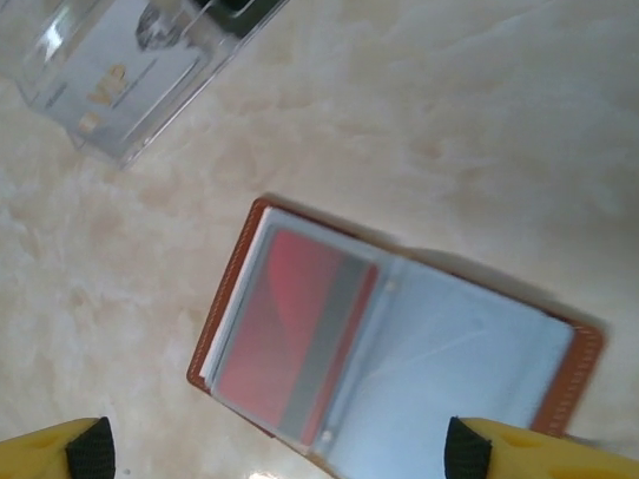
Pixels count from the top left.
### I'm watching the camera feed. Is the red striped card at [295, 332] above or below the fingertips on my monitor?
above

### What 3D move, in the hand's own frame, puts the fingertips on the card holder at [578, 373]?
right: 10.7 cm, down: 3.3 cm, forward: 6.2 cm

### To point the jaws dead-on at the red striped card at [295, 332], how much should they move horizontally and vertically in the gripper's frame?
right: 0.8 cm, down: 4.7 cm

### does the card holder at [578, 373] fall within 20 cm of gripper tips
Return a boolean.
true

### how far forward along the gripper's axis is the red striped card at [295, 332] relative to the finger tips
around 10.9 cm

